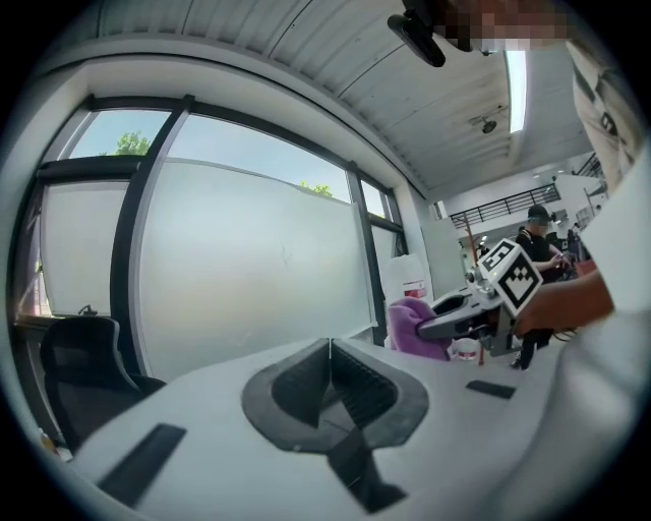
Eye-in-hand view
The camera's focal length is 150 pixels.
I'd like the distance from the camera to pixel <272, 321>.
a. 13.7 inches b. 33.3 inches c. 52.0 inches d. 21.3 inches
b.
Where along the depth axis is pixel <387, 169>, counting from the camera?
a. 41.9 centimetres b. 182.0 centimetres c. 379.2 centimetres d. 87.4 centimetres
b.
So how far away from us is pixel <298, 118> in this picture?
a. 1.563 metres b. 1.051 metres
b.
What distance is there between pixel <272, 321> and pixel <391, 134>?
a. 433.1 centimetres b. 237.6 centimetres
b.
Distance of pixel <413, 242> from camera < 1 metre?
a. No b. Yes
a.
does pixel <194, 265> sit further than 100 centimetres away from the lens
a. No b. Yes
a.
